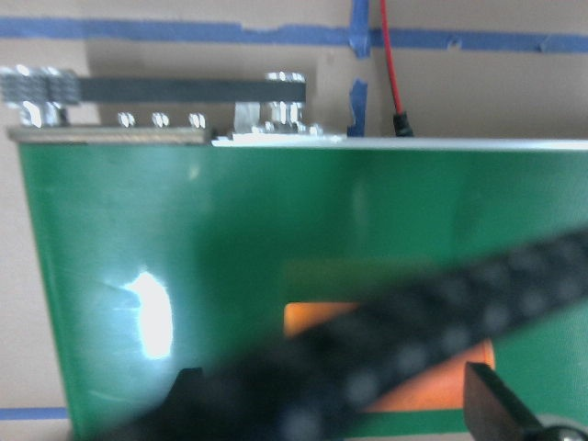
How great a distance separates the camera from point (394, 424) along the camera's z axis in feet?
0.714

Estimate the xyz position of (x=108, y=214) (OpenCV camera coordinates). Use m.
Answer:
(-0.078, -0.003, 0.177)

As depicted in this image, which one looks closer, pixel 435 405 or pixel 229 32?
pixel 435 405

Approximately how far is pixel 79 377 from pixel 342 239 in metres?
0.139

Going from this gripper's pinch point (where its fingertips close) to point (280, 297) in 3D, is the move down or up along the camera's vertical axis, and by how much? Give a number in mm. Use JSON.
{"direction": "up", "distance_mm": 23}

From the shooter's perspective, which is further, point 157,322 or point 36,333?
point 36,333

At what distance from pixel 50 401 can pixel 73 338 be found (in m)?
0.132

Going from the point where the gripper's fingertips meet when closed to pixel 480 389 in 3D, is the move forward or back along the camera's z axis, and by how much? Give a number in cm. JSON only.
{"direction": "back", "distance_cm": 3.0}

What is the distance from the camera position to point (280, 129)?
0.642ft

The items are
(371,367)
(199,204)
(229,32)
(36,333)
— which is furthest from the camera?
(36,333)

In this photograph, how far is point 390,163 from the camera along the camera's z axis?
0.178 meters

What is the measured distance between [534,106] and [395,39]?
92 millimetres

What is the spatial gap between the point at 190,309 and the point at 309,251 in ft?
0.197

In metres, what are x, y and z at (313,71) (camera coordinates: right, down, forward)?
(0.009, -0.083, 0.234)

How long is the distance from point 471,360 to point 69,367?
181 mm

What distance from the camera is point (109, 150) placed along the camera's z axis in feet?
0.554

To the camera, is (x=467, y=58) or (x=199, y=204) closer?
(x=199, y=204)

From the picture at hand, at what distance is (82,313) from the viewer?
191mm

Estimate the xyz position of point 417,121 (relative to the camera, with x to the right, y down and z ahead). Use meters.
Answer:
(0.070, -0.058, 0.247)

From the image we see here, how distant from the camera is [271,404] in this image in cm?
14.4

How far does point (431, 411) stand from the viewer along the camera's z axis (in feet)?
0.713

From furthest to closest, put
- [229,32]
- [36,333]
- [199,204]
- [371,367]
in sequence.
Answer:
[36,333]
[229,32]
[199,204]
[371,367]

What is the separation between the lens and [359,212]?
185 millimetres

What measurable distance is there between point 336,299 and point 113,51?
0.565 ft

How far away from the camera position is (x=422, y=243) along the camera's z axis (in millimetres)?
191

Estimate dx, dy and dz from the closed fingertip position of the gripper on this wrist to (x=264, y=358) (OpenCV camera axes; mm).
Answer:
(-24, -7, -3)

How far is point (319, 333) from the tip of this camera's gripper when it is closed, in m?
0.015
